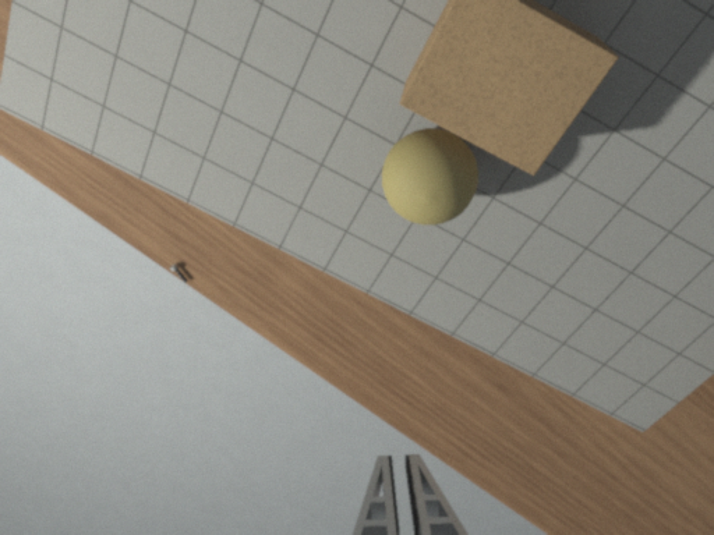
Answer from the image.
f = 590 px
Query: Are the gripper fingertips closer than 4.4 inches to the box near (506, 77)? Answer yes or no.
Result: No.
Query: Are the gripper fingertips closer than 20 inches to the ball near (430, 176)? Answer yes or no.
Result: Yes.
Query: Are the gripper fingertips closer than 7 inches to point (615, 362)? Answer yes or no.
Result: No.
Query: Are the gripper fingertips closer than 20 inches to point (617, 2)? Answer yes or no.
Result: Yes.
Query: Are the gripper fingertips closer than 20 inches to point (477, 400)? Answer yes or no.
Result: Yes.
